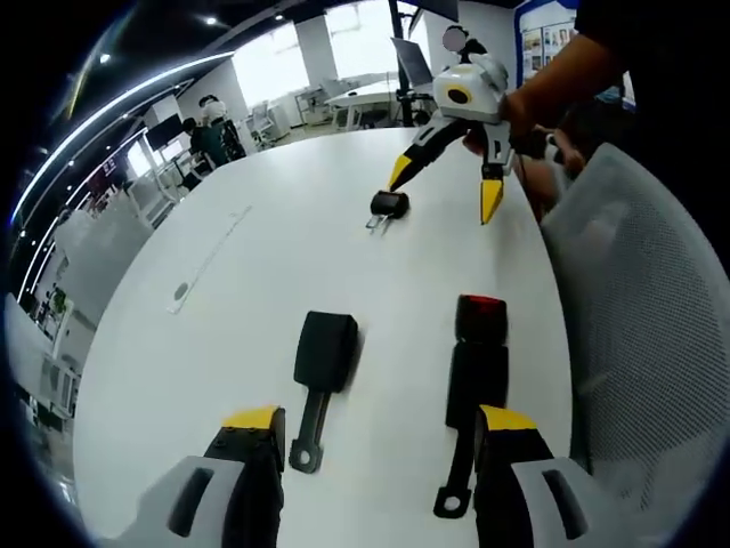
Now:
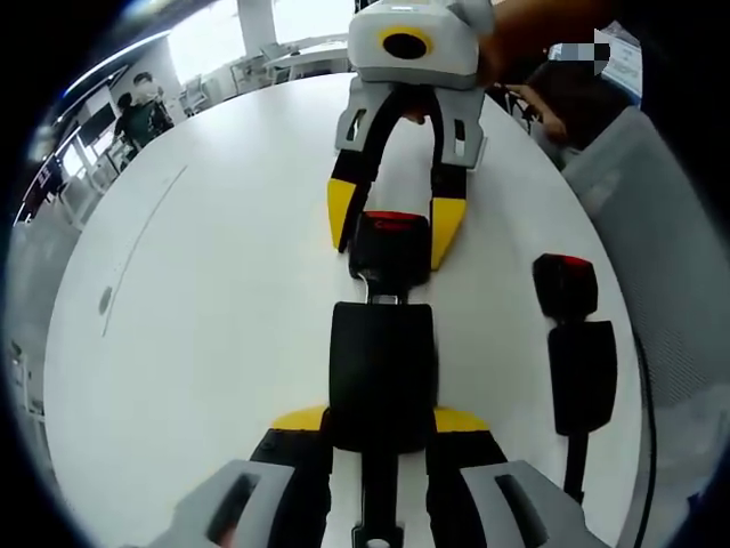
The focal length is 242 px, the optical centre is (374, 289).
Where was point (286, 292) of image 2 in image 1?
[299, 304]
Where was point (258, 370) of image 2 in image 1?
[274, 341]
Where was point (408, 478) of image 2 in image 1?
[333, 417]
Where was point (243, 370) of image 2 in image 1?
[267, 340]
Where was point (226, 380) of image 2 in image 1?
[256, 345]
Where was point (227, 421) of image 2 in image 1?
[250, 366]
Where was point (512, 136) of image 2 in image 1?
hidden
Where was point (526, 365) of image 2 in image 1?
[431, 370]
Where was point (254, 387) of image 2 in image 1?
[270, 350]
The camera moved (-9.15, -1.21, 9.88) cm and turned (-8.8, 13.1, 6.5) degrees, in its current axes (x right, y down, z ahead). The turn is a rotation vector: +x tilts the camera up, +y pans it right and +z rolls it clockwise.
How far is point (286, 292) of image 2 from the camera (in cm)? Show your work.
In image 1: (299, 304)
Lens distortion: small
Without the rotation = (299, 304) rotated by (8.8, -13.1, -6.5) degrees = (233, 279)
Shift in x = 233 - 286 = -53 px
Pixels from centre = 233 - 374 = -141 px
Depth = (focal length * move right - pixels from centre * move ahead) / shift = (242 * (-9.15) - (-141) * 9.88) / (-53) = (-2214.3 - (-1393.08)) / (-53) = -821.22 / (-53) = 15.5 cm
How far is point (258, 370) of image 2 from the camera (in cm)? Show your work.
In image 1: (274, 341)
Lens distortion: too large to triangulate
Depth by eye: about 13.0 cm
